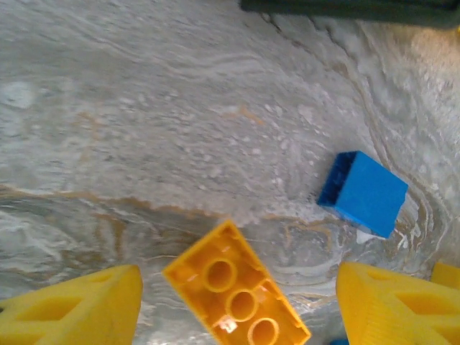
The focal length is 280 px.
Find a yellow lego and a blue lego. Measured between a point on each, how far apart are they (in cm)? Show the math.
Yellow lego: pixel (221, 278), depth ≈ 11.0 cm
Blue lego: pixel (366, 194), depth ≈ 14.0 cm
Offset in the image plane ≈ 7.8 cm
Depth offset = 14.0 − 11.0 = 3.0 cm
Distance = √(offset in the image plane² + depth offset²) = √(7.8² + 3.0²) = 8.4 cm
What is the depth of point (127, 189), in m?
0.118
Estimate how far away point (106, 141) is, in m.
0.116
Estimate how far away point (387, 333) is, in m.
0.063
